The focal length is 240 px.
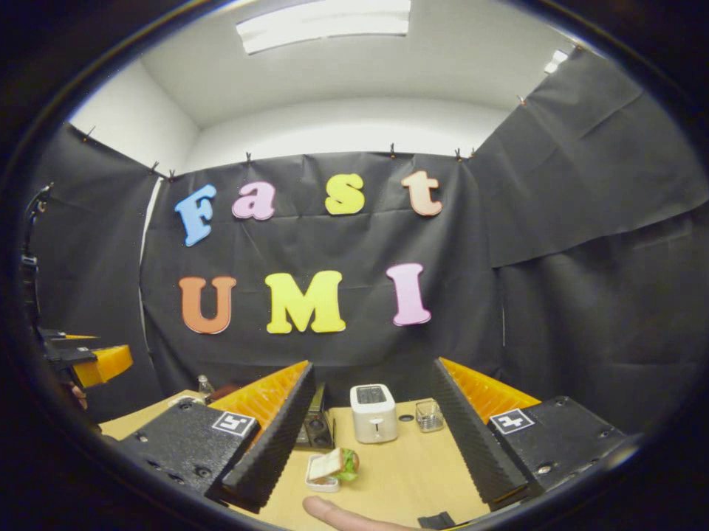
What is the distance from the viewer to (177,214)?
96.1 cm

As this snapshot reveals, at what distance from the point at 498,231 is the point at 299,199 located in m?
0.990

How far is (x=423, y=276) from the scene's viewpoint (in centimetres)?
104.3

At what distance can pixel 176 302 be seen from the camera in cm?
87.5

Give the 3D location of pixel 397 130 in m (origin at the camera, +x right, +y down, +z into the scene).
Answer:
(0.325, -1.205, 1.557)

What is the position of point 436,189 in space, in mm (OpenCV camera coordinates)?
(425, -454, 1141)

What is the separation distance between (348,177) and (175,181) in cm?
98.3

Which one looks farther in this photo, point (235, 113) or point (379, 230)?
point (235, 113)

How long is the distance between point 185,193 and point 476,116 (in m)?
2.502

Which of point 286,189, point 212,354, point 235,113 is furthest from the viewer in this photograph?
point 235,113

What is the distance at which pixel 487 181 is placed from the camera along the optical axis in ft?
3.331

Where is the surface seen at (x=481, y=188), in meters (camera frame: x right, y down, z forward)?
(0.674, -0.475, 1.084)

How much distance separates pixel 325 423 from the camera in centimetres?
50.0

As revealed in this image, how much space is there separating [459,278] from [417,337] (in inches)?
14.58

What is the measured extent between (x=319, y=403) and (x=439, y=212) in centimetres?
106.1

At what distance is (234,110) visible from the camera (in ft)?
5.287

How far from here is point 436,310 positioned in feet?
3.347

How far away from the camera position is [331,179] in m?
1.147

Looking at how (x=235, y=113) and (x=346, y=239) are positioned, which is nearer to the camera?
(x=346, y=239)

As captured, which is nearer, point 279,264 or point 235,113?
point 279,264

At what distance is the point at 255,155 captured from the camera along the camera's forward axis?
46.36 inches

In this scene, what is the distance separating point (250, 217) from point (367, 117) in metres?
1.374

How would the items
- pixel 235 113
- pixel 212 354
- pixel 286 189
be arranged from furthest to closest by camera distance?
pixel 235 113, pixel 286 189, pixel 212 354
